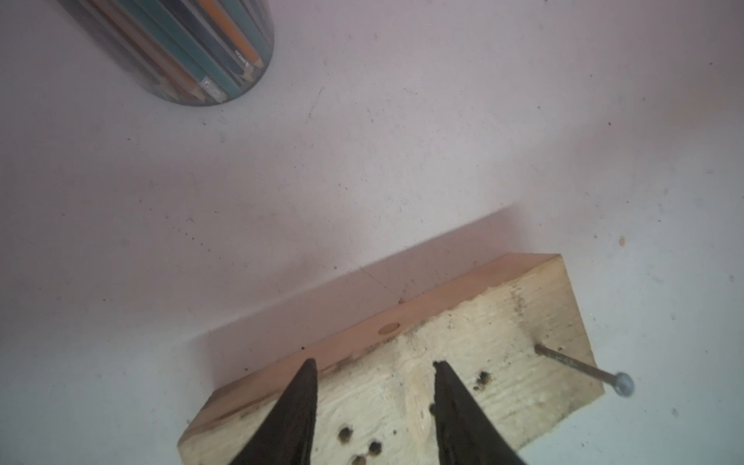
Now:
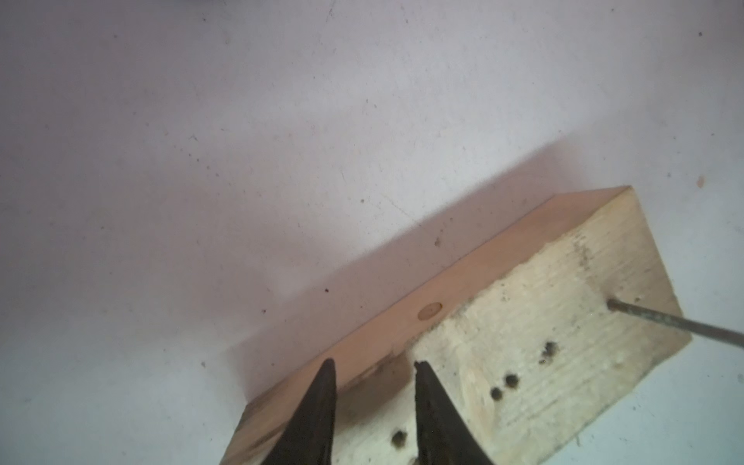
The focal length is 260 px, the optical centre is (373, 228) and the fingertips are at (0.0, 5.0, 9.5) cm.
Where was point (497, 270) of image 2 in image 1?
[448, 303]
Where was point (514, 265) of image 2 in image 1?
[461, 301]
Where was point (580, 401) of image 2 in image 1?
[506, 430]
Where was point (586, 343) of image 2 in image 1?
[514, 378]
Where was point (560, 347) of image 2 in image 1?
[492, 378]
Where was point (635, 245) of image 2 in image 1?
[561, 302]
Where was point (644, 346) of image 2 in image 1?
[563, 391]
